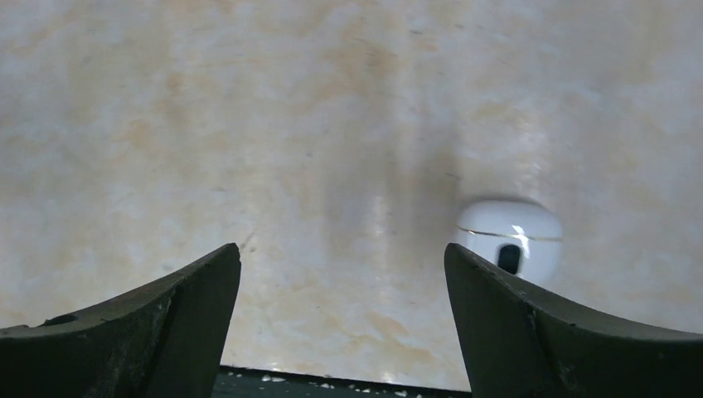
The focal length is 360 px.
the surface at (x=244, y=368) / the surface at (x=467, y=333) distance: 209 mm
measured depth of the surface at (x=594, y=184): 192 mm
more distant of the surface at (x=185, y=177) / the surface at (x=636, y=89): the surface at (x=185, y=177)
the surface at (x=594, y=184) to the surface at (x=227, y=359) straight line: 273 mm
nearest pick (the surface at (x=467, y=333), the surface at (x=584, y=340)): the surface at (x=584, y=340)
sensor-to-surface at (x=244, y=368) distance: 270 mm
